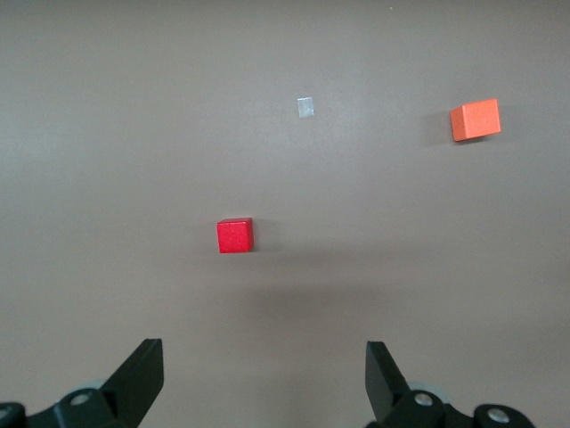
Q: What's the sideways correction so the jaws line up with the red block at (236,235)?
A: It's 2.8 inches left.
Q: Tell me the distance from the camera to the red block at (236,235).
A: Around 21.5 inches.
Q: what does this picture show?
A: It shows a view past two black gripper fingers of a plain grey surface with a red cube, an orange block and a small pale square on it.
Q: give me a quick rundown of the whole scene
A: A red cube sits near the middle of a plain grey surface, with an orange block at the upper right. A small pale, shiny square lies flat near the top centre. Two black gripper fingers come in from the bottom corners.
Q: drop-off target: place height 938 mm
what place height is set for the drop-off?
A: The place height is set to 938 mm.
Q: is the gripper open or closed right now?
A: The gripper is open, with its two fingers wide apart.
